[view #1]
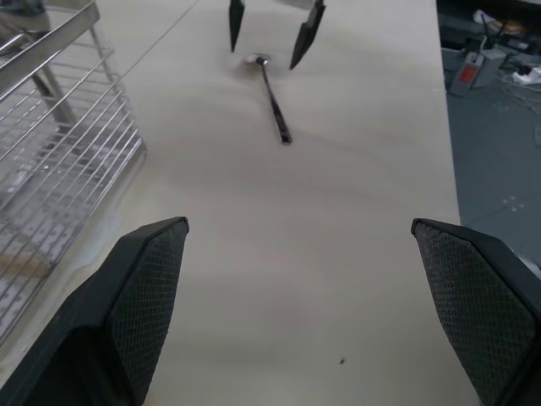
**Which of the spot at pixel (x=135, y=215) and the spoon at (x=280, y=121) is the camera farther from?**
the spoon at (x=280, y=121)

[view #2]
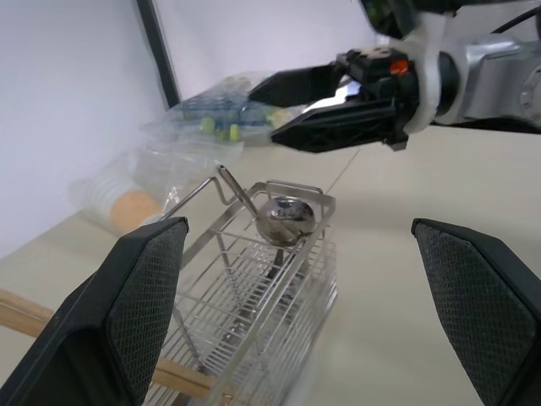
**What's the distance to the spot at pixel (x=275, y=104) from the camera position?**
Approximately 26 cm.

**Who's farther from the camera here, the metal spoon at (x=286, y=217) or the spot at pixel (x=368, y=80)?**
The farther one is the metal spoon at (x=286, y=217).

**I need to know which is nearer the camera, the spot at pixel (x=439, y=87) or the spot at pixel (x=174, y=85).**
Closer: the spot at pixel (x=439, y=87)

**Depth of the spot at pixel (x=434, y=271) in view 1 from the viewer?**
Approximately 9 cm.

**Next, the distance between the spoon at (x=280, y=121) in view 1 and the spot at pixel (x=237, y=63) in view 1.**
I'd say 13 cm.

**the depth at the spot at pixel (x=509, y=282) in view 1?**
The depth is 6 cm.

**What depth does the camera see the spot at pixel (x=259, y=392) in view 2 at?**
It's 26 cm away.

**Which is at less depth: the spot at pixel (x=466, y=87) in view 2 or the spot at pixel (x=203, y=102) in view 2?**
The spot at pixel (x=466, y=87) in view 2 sits closer.

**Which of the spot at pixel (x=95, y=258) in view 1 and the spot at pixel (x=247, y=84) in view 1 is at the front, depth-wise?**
the spot at pixel (x=95, y=258) in view 1

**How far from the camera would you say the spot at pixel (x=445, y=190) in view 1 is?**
Close to 30 cm.

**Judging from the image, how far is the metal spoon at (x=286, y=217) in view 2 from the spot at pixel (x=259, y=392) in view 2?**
I get 14 cm.

